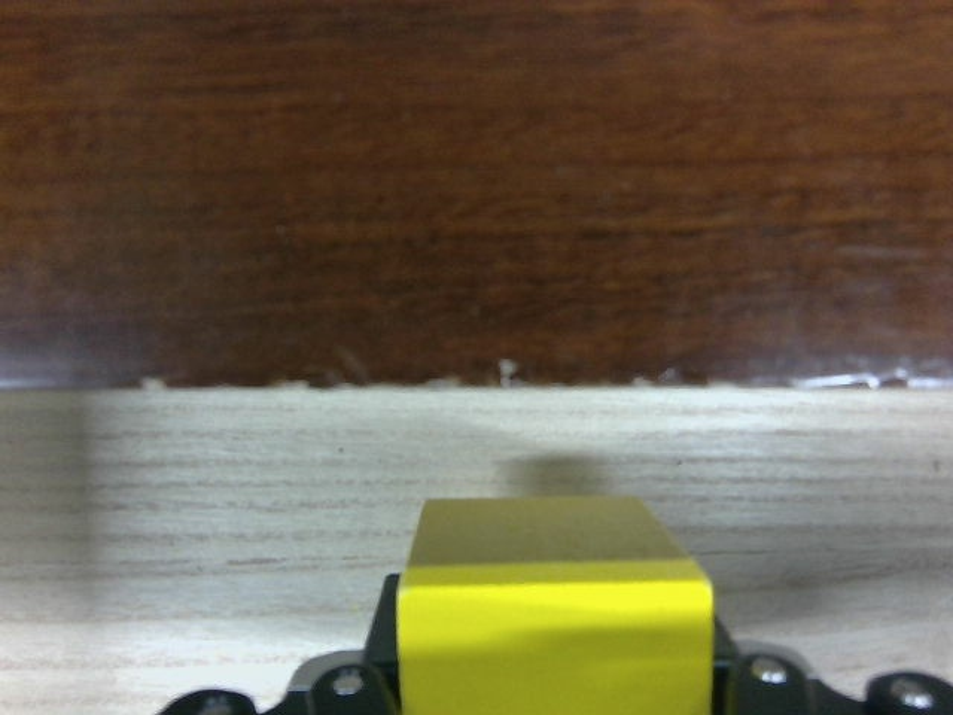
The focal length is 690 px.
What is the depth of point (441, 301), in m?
0.09
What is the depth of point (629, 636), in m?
0.11
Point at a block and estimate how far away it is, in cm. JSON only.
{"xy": [554, 604], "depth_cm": 10.6}
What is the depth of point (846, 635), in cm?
18.6
